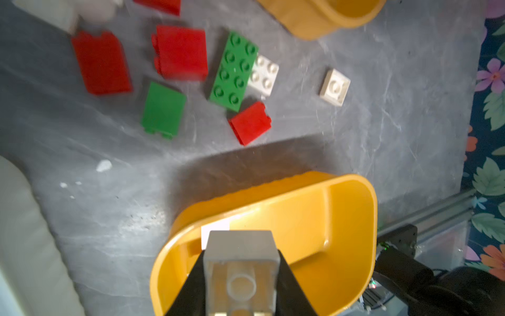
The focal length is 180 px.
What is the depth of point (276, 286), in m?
0.075
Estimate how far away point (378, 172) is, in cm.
28.7
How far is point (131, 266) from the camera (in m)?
0.189
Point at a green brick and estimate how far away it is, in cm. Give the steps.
Position in the image: (241, 49)
Endpoints: (219, 66), (249, 76)
Size in the image = sqrt((249 - 219)^2 + (76 - 66)^2) = 32 px
Real size: about 3.1 cm
Distance from the camera = focal length * real size / size in the image = 180 * 3.1 / 32 = 17.4 cm
